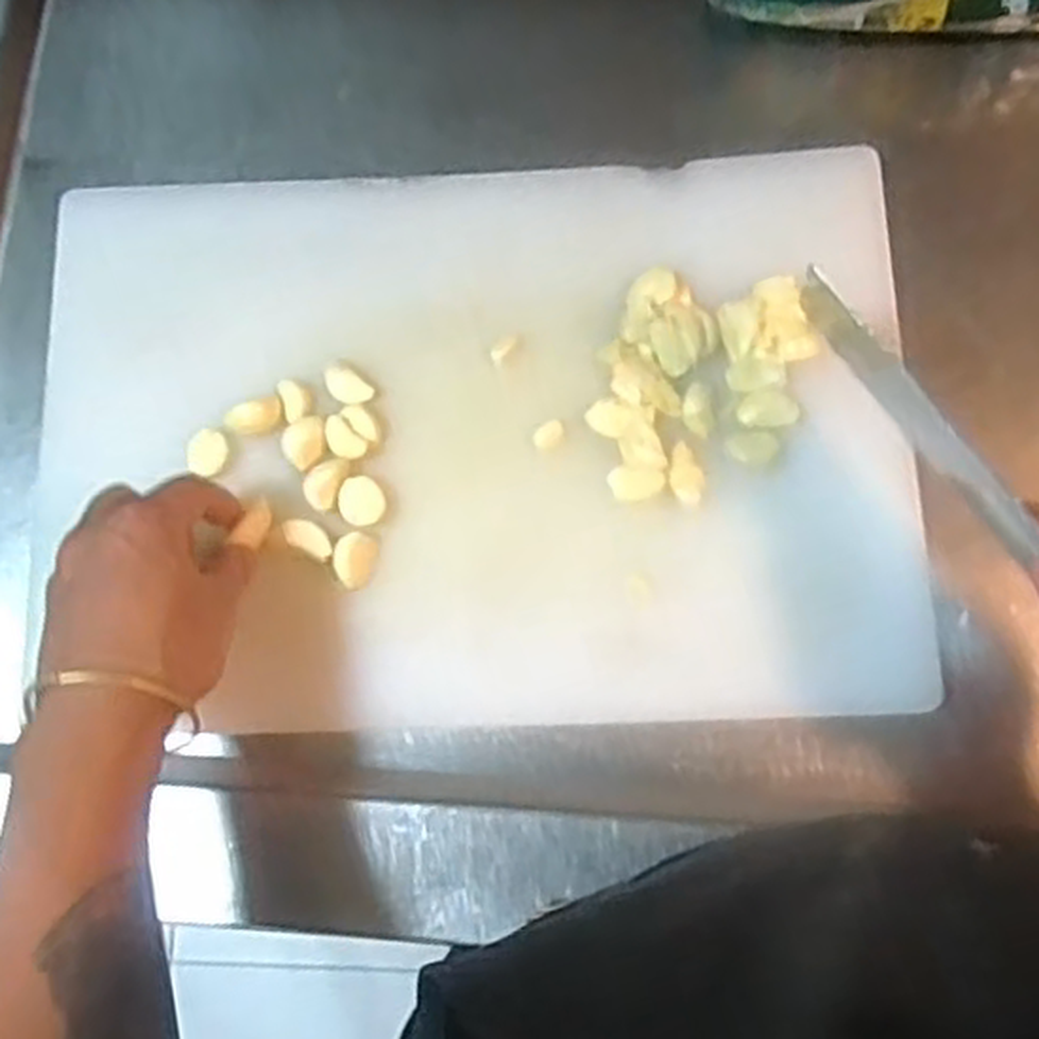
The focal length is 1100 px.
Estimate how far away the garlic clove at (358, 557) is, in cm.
56.1
